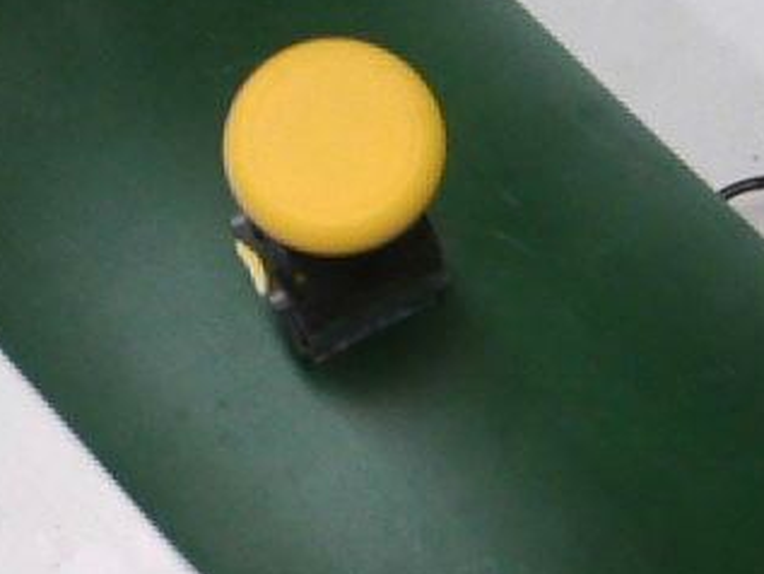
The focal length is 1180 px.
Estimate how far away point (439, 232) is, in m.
0.28
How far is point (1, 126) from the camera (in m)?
0.29
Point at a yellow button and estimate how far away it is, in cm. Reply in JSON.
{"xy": [333, 131], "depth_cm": 20.8}
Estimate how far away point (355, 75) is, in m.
0.21
